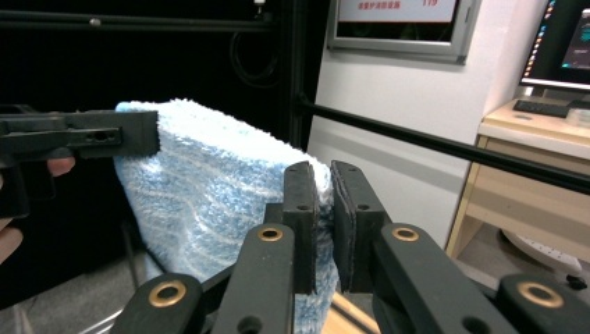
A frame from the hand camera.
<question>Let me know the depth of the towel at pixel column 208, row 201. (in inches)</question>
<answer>I'd say 6.0 in.</answer>
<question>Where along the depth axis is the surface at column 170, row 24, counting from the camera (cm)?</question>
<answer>I'd estimate 97.1 cm.</answer>
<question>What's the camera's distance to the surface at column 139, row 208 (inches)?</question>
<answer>It's roughly 7.1 in from the lens.</answer>
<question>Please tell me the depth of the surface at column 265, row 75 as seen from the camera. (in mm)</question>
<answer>1352 mm or so.</answer>
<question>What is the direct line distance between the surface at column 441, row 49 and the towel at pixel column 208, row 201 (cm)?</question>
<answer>Somewhere around 120.8 cm.</answer>
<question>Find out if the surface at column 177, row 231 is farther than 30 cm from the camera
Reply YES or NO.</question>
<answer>NO</answer>
